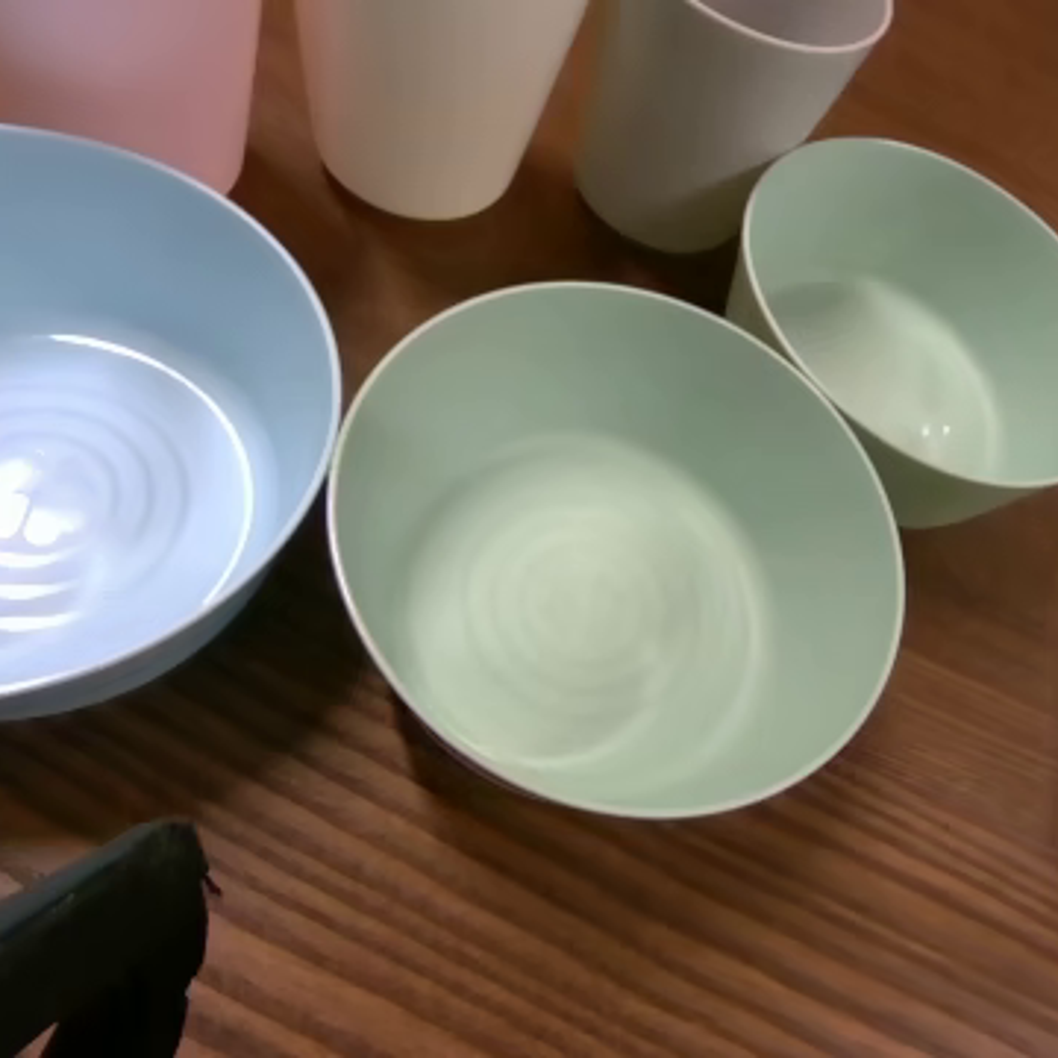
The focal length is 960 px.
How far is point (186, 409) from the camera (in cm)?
22.2
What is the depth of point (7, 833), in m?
0.173
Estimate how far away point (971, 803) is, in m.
0.239
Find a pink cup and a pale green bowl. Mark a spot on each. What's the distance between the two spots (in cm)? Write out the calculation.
Pink cup: at (121, 72), depth ≈ 19.4 cm
Pale green bowl: at (618, 556), depth ≈ 23.9 cm
Offset across the image ≈ 14.2 cm
Depth offset = 23.9 − 19.4 = 4.5 cm
Distance = √(offset across the image² + depth offset²) = √(14.2² + 4.5²) = 14.9 cm
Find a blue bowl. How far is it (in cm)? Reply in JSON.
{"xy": [36, 368], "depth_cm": 21.3}
